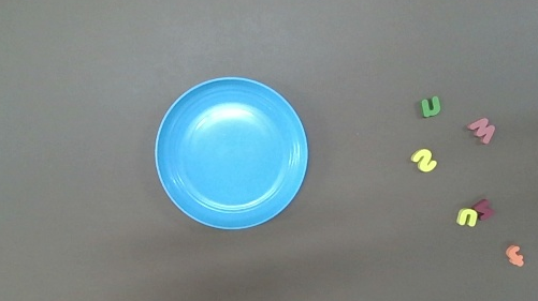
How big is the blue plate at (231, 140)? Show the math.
Real size: about 19.6 cm
Edges: (231, 77), (231, 228)
Apparent size = 228 - 77 = 151 px
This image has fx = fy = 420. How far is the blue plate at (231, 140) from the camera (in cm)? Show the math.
Depth = focal length * real size / apparent size = 420 * 19.6 / 151 = 54.5 cm
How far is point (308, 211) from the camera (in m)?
0.578
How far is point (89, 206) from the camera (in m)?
0.573
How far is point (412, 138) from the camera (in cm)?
56.2
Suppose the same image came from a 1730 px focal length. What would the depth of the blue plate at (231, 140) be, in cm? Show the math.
Depth = focal length * real size / apparent size = 1730 * 19.6 / 151 = 224.6 cm
